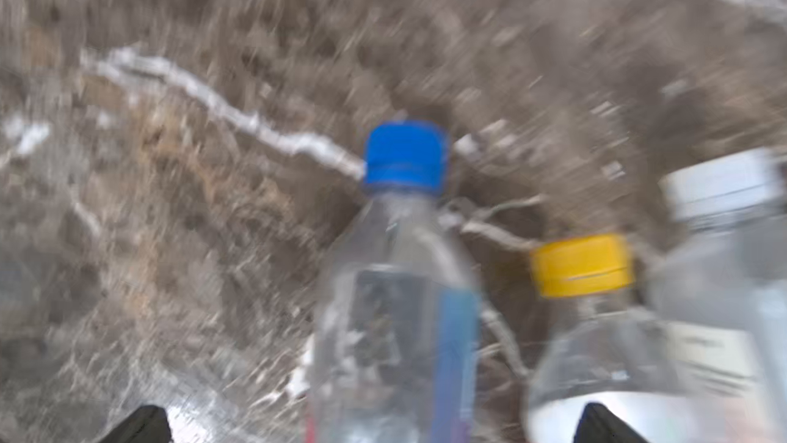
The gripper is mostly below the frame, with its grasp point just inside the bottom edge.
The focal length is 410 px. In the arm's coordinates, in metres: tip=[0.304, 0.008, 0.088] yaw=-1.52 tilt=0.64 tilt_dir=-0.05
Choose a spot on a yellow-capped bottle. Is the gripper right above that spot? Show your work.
Yellow-capped bottle: at (599, 339)
Going straight down, the gripper lands at: (351, 361)
Gap right in the picture ≈ 0.084 m
Gap up in the picture ≈ 0.012 m
Picture right, in the arm's axes = (cos(yaw), sin(yaw)) = (cos(-1.52), sin(-1.52)) = (0.051, -0.999)
Picture up, in the arm's axes = (-sin(yaw), cos(yaw)) = (0.999, 0.051)
Move = gap right * picture right + gap up * picture up = 0.084 * (0.051, -0.999) + 0.012 * (0.999, 0.051) = (0.016, -0.083) m
New position = tip + move = (0.304, 0.008) + (0.016, -0.083) = (0.320, -0.075) m
Distance to move = sqrt(0.016^2 + (-0.083)^2) = 0.085 m
Lined up (within 0.02 m)? 0.085 >= 0.02, so no
